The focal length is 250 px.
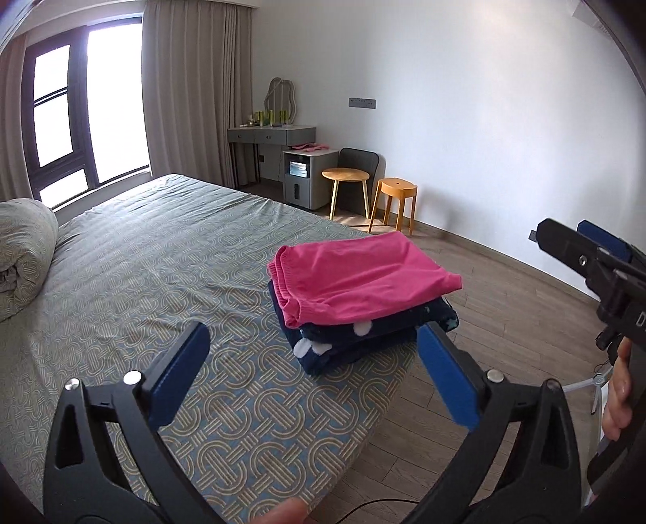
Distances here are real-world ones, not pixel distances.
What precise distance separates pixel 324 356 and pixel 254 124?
8.480 feet

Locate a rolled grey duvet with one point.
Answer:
(24, 253)

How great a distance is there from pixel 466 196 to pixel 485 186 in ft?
0.578

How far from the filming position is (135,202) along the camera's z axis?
1049mm

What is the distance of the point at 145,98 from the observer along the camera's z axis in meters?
1.486

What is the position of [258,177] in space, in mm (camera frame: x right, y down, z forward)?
(-657, -927, 2795)

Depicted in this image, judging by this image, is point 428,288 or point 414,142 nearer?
point 428,288

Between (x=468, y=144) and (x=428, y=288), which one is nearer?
(x=428, y=288)

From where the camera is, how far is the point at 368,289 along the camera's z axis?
1.248ft

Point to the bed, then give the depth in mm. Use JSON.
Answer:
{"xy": [161, 282], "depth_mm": 547}

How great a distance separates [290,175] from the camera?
213.3 cm

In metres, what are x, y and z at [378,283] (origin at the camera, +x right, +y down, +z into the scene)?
(0.105, 0.045, 0.391)

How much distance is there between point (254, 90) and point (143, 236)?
2.357 metres

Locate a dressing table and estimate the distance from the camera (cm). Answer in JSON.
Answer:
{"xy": [270, 134], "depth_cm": 202.3}

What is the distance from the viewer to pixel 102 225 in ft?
2.739

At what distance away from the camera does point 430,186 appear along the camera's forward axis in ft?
5.666

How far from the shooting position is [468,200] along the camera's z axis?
5.151 feet

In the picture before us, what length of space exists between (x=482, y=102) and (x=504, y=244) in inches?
42.05

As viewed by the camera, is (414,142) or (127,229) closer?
(127,229)

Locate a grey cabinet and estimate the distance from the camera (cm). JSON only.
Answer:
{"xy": [306, 177], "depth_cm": 201.3}

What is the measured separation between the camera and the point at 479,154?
1.357 m
